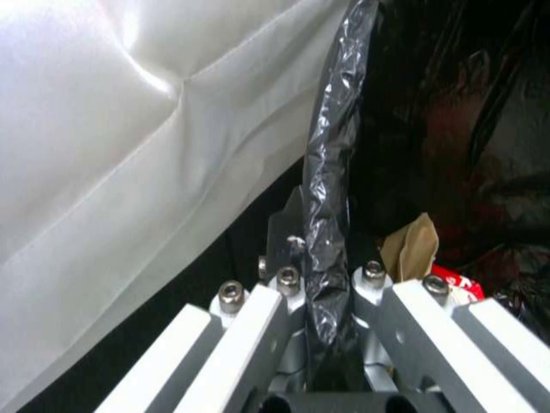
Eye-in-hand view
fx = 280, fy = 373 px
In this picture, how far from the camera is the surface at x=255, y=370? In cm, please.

7.1 centimetres or so.

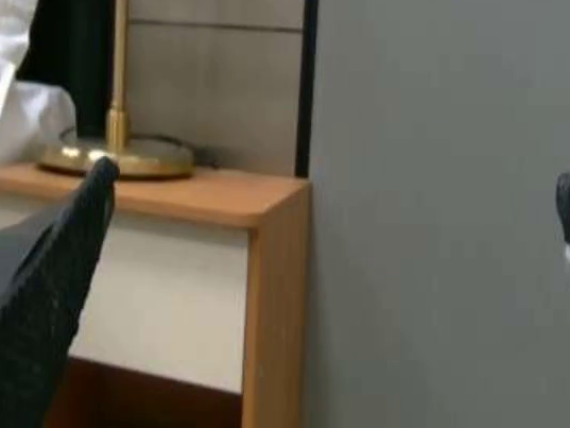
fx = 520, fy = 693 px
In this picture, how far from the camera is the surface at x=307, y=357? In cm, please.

84.4 centimetres or so.

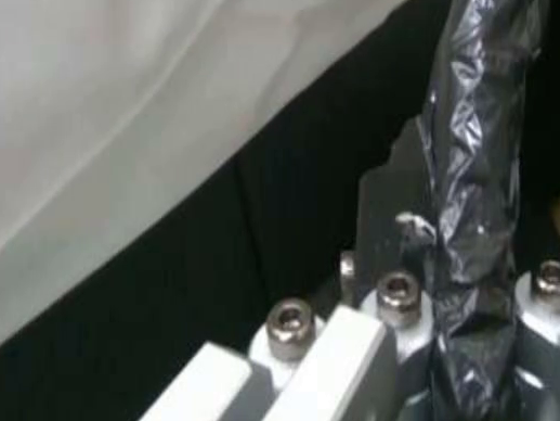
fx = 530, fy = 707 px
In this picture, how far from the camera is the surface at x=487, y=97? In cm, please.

8.9 centimetres or so.

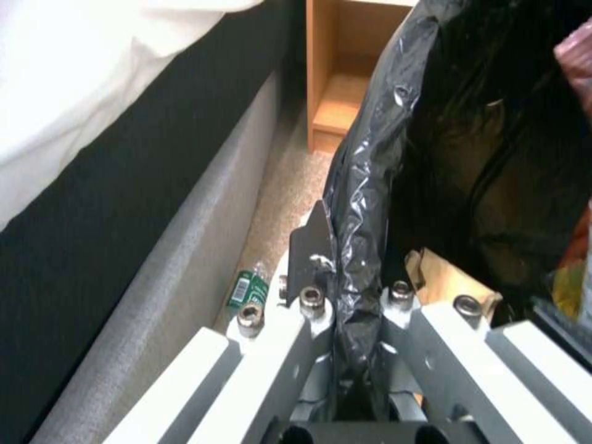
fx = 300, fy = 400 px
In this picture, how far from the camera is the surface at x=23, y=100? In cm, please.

14.8 centimetres or so.

